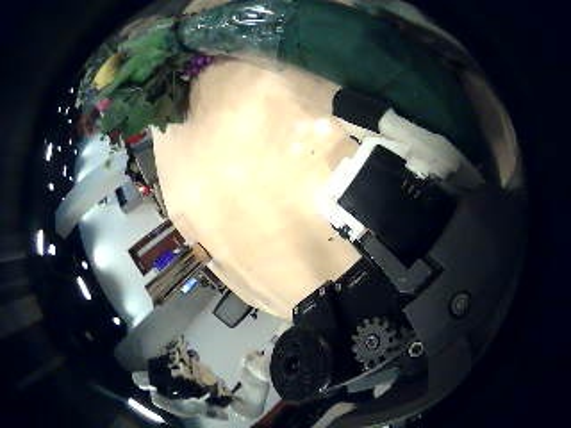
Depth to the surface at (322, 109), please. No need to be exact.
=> approx. 8 cm
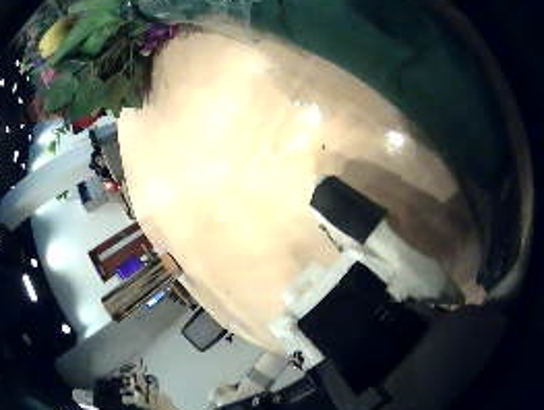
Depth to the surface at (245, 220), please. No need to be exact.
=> approx. 14 cm
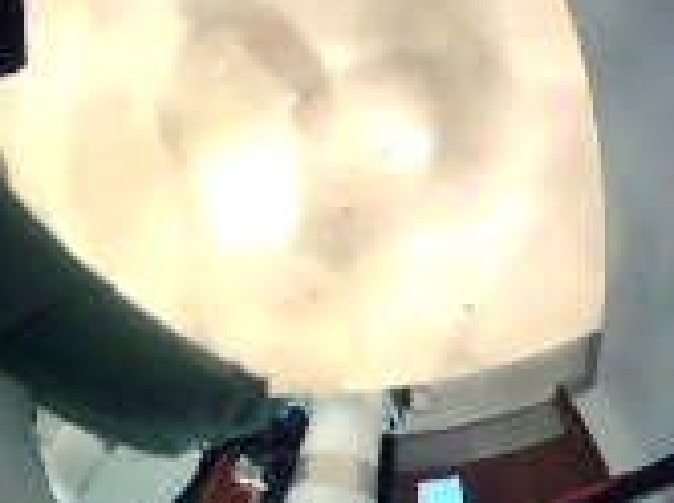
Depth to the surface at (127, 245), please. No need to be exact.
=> approx. 37 cm
